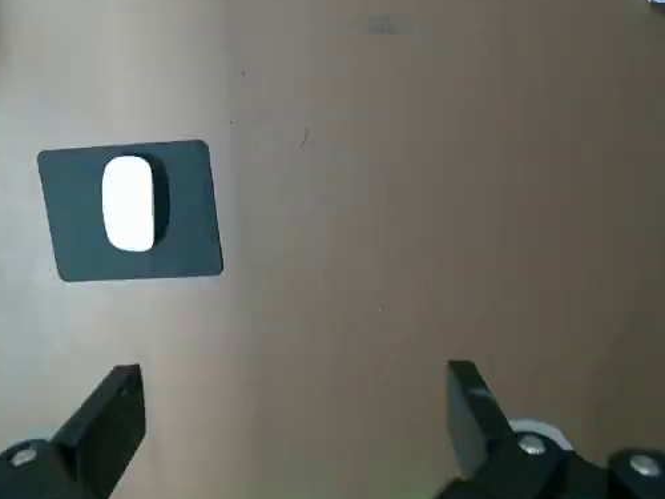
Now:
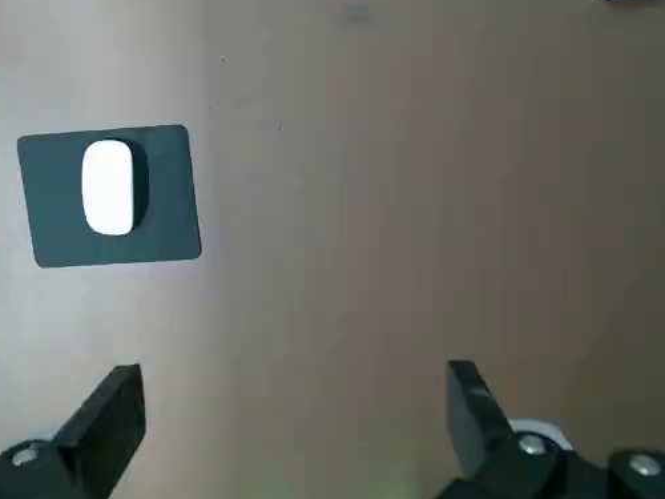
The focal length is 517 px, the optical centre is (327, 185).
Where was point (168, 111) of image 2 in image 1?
[188, 125]
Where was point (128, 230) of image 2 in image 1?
[149, 246]
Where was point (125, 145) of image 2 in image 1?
[145, 161]
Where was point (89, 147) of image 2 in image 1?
[109, 162]
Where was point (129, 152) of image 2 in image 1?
[149, 168]
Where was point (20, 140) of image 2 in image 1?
[41, 154]
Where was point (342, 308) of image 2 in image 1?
[366, 326]
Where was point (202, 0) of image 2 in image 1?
[223, 10]
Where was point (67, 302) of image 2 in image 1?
[89, 315]
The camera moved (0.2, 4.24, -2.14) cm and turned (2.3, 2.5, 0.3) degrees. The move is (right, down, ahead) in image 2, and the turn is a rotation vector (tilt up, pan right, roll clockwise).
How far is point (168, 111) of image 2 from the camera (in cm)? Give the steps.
In image 1: (188, 125)
Lens distortion: small
Without the rotation = (188, 125) rotated by (-2.3, -2.5, -0.3) degrees = (164, 146)
Shift in y = 146 - 111 = 35 px
Pixels from centre = 146 - 185 = -39 px
Depth = (focal length × move down - pixels from centre × move ahead) / shift = (517 × 4.24 - (-39) × (-2.14)) / 35 = (2192.08 - 83.46) / 35 = 2108.62 / 35 = 60.2 cm
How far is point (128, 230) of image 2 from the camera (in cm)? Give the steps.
In image 1: (149, 246)
Lens distortion: small
Without the rotation = (149, 246) rotated by (-2.3, -2.5, -0.3) degrees = (123, 269)
Shift in y = 269 - 230 = 39 px
Pixels from centre = 269 - 185 = 84 px
Depth = (focal length × move down - pixels from centre × move ahead) / shift = (517 × 4.24 - 84 × (-2.14)) / 39 = (2192.08 - (-179.76)) / 39 = 2371.84 / 39 = 60.8 cm
